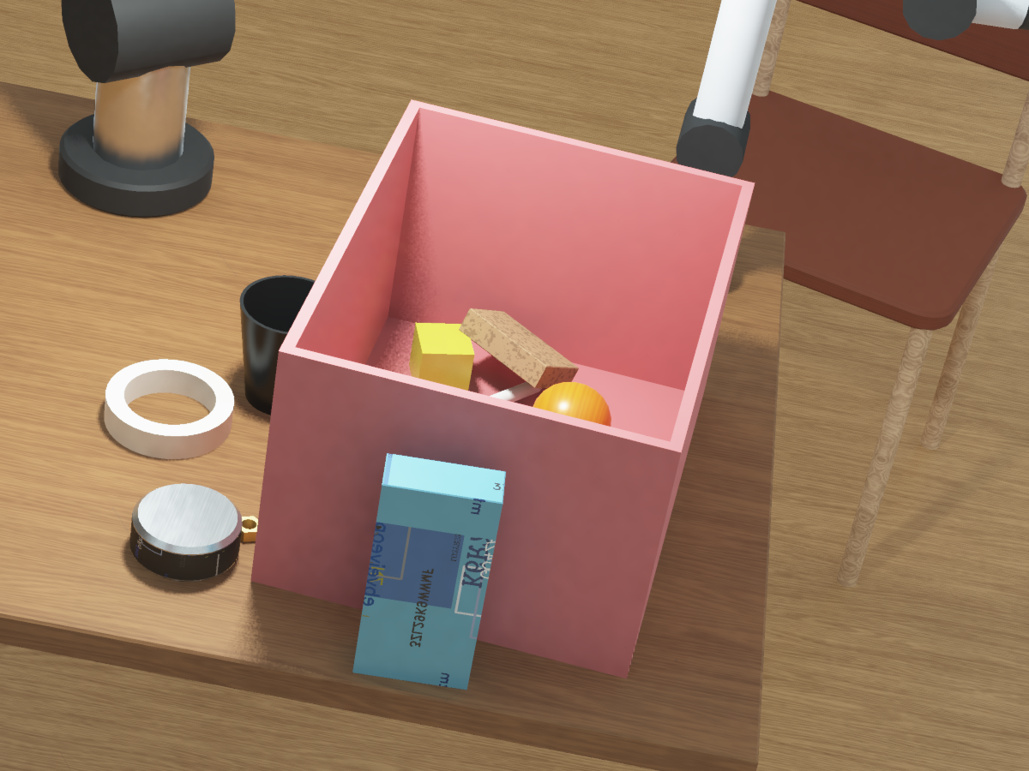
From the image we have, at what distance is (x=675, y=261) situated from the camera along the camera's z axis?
220.5 centimetres

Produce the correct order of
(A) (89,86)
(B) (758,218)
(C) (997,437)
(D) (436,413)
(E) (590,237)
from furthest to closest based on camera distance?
(A) (89,86) → (C) (997,437) → (B) (758,218) → (E) (590,237) → (D) (436,413)

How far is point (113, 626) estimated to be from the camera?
6.296 ft

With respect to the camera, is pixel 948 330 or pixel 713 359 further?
pixel 948 330

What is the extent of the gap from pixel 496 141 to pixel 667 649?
0.471m

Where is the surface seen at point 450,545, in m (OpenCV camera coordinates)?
(-0.046, 0.115, 1.841)

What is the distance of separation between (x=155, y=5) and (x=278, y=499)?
21.92 inches

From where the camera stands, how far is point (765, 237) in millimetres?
2514

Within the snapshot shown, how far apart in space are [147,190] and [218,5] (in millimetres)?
184

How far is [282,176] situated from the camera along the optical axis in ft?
8.103

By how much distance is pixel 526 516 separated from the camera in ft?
6.214

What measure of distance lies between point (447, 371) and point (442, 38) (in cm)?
248.4

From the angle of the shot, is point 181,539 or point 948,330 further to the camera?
point 948,330

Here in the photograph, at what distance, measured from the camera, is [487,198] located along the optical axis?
2.209 metres

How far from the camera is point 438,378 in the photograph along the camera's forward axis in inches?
86.67

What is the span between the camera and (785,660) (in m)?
3.367

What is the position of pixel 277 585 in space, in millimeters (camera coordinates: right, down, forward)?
(-183, 155, 1982)
